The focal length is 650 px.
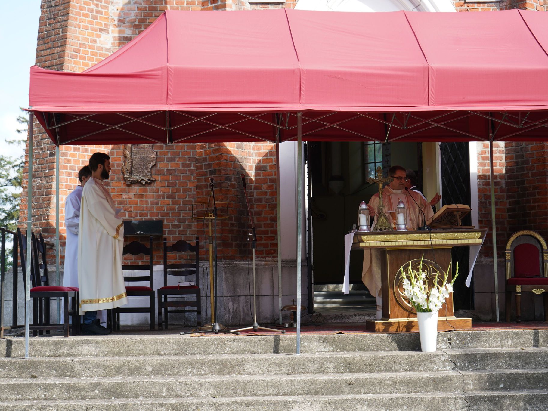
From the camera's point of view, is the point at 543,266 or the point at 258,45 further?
the point at 543,266

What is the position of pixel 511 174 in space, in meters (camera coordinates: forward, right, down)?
(8.79, 3.24, -0.43)

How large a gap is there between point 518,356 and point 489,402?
2.26 ft

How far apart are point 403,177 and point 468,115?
1.04m

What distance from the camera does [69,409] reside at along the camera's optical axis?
16.4 feet

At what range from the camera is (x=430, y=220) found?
22.6 ft

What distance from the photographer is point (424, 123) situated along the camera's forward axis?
772cm

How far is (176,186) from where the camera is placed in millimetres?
8809

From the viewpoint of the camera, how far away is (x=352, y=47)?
6045mm

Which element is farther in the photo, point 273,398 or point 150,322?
point 150,322

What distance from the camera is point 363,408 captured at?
513cm

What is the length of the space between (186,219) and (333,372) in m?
3.85

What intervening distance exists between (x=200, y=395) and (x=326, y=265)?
813 cm

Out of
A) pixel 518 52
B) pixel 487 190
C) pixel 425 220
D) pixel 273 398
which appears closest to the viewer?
pixel 273 398

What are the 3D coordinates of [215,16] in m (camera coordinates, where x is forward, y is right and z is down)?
(6.48, -0.59, -1.88)

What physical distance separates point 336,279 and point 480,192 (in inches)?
192

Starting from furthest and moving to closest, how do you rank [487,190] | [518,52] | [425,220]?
[487,190] → [425,220] → [518,52]

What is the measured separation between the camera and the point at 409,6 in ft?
29.9

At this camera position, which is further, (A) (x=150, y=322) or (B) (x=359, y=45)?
(A) (x=150, y=322)

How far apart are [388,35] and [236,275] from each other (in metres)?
3.72

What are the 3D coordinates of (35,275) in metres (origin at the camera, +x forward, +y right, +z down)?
(6.56, -2.39, 0.71)

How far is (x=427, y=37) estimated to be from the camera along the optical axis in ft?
20.7

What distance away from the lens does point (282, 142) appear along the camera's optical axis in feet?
28.5
